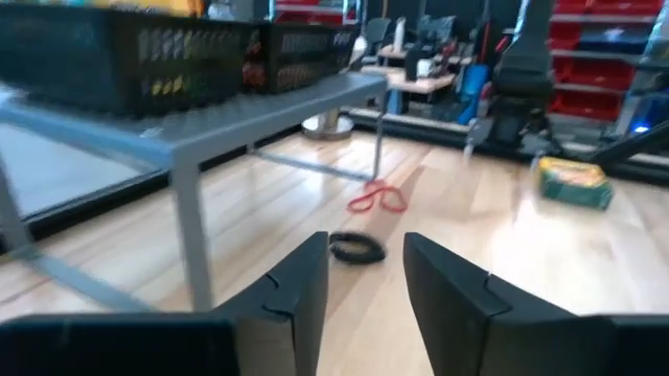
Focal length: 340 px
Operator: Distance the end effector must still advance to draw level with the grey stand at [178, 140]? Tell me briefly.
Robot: Approximately 2.3 inches.
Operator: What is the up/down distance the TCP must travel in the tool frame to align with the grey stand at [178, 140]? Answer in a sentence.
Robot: You need 0.9 inches up.
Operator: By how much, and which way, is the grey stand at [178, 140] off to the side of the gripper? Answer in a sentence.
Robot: My estimate is 3.3 inches left.
